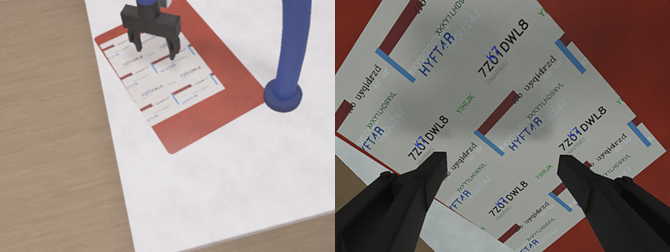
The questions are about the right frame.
<question>How far into the scene is point <547, 202>, counting from the camera (millimeters)? No need to be exact.</question>
<answer>It's about 196 millimeters away.</answer>
<question>Point <602, 79> closer than point <381, 4>? True or false?</question>
<answer>false</answer>
<question>Tell me the distance between the camera and point <407, 151>. (Unit: millimeters) No need to be exact.</question>
<answer>Approximately 167 millimeters.</answer>
